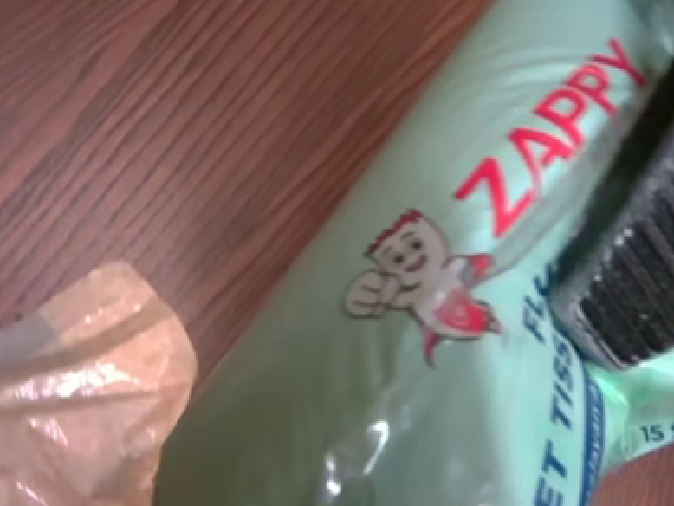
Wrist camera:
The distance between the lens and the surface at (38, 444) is 22.5cm.
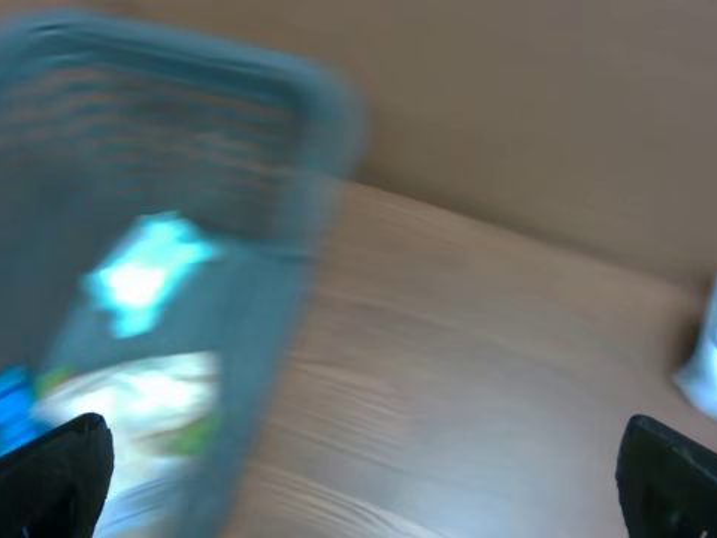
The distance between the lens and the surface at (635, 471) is 8.1cm.
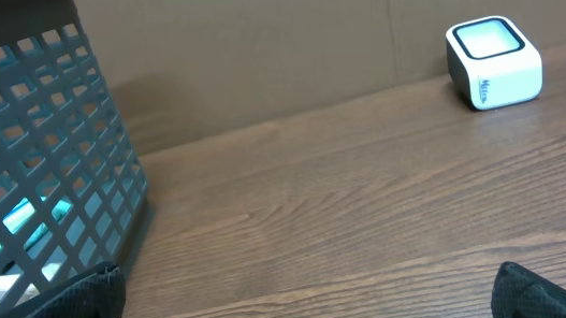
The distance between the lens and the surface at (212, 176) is 52.1cm.
